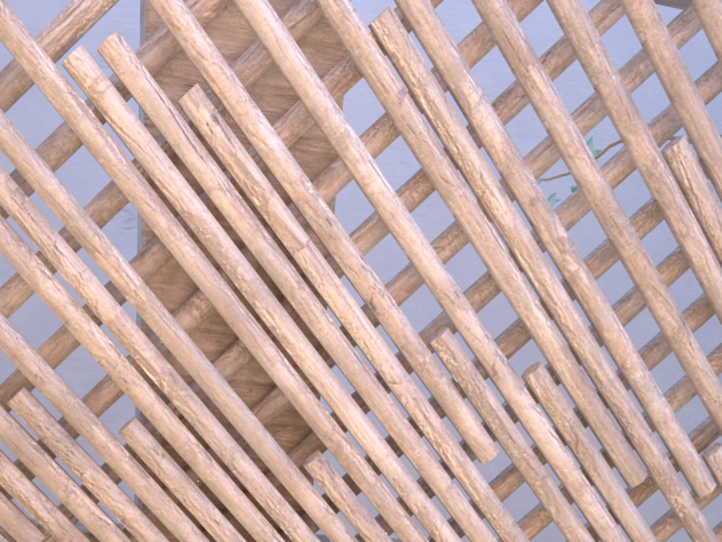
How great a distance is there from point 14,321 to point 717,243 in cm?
189

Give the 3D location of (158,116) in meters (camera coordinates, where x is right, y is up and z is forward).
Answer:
(-0.24, 0.16, 1.50)

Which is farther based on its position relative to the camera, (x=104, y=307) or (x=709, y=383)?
(x=709, y=383)

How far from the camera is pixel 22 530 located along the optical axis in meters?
1.46

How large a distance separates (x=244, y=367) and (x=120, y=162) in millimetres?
295

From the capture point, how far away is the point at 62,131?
5.05 ft

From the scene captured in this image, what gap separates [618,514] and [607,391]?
181 millimetres

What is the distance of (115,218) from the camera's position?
119 inches

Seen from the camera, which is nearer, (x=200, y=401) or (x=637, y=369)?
(x=200, y=401)

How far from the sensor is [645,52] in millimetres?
1666

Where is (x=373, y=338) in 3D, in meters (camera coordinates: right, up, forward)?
(0.02, -0.08, 1.56)

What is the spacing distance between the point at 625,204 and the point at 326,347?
178 cm

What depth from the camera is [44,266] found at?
1476 millimetres

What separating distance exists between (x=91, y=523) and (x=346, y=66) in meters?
0.65

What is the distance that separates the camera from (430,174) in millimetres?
1586

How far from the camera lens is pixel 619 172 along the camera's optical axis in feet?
5.58

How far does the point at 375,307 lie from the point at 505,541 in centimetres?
38

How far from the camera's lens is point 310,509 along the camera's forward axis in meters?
1.55

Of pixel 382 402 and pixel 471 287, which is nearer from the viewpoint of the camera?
pixel 382 402

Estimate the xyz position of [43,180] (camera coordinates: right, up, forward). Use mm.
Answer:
(-371, 92, 1470)

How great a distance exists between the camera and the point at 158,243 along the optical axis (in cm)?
156
